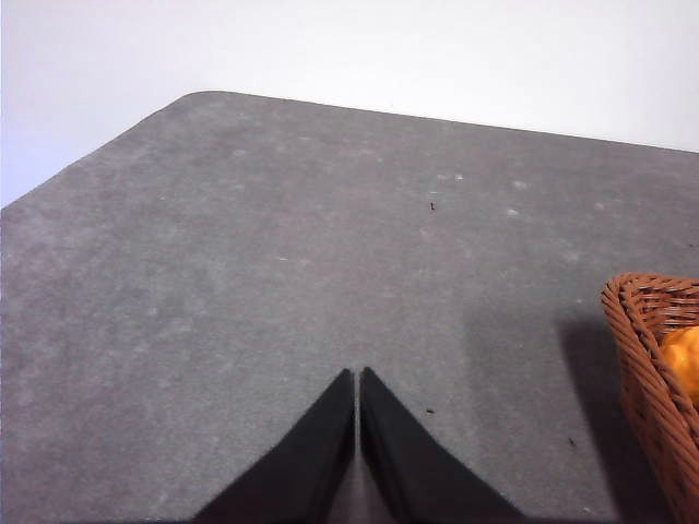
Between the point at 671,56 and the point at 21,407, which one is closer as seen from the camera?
the point at 21,407

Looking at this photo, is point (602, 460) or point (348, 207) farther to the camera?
point (348, 207)

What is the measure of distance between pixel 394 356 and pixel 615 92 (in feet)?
1.88

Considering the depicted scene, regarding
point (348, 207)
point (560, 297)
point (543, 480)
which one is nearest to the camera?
point (543, 480)

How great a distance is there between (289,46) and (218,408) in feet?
1.88

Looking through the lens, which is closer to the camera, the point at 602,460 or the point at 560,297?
the point at 602,460

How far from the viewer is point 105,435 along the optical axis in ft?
0.78

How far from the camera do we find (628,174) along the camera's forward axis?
23.91 inches

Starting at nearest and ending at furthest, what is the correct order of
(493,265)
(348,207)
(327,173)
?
(493,265) → (348,207) → (327,173)

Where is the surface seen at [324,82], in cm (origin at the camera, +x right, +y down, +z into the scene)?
(-5.5, -25.6, 71.1)

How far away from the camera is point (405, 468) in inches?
3.15

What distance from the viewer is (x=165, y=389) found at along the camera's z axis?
10.43 inches

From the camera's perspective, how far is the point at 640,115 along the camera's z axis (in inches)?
27.23

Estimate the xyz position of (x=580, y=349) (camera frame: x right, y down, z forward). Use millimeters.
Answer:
(142, 58, 326)

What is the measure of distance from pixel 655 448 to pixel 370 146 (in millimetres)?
455

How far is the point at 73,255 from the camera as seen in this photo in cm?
35.6

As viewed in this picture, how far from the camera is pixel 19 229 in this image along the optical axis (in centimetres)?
37.6

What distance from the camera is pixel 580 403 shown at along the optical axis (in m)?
0.29

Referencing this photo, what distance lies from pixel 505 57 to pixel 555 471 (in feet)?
1.89

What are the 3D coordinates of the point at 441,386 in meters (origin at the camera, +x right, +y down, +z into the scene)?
(0.045, 0.073, 0.287)

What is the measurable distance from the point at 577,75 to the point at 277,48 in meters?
0.41

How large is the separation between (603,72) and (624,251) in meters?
0.34

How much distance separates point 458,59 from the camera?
67.8 centimetres
